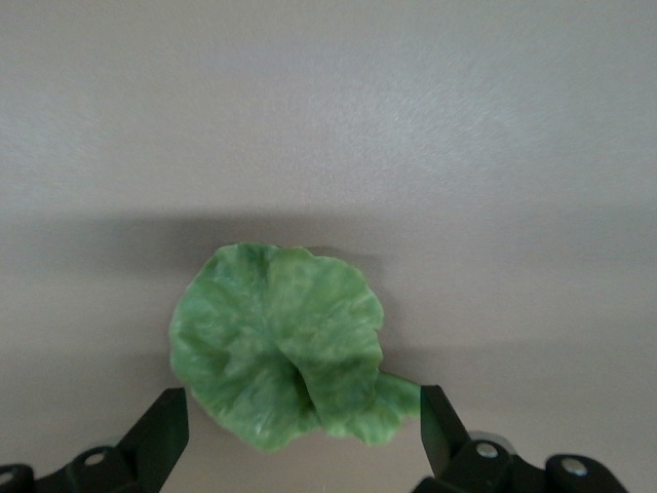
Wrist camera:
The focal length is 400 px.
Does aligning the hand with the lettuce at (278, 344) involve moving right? No.
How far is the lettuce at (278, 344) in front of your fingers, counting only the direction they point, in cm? About 3.6 cm.
